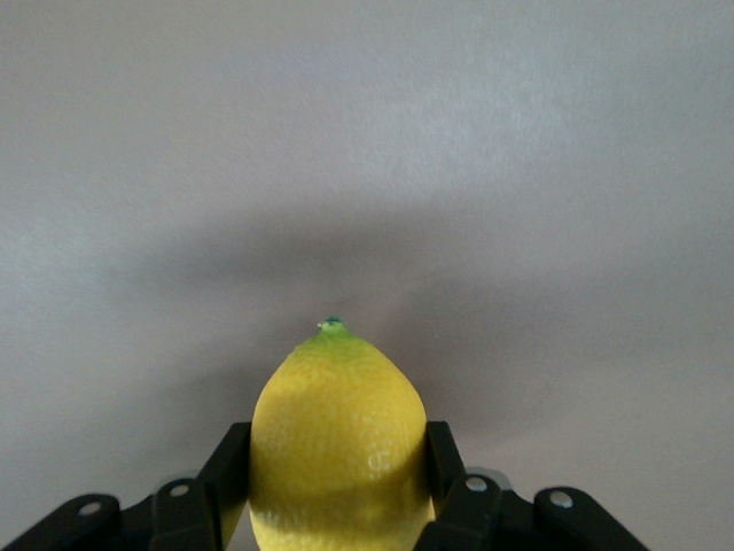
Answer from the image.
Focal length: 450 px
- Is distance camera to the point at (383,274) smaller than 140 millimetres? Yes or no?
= No.
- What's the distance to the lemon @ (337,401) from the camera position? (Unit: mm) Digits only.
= 124
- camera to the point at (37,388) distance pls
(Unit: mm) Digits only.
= 213
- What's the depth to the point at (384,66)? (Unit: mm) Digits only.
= 176
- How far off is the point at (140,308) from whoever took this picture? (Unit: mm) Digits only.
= 202
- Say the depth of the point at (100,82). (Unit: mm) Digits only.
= 182
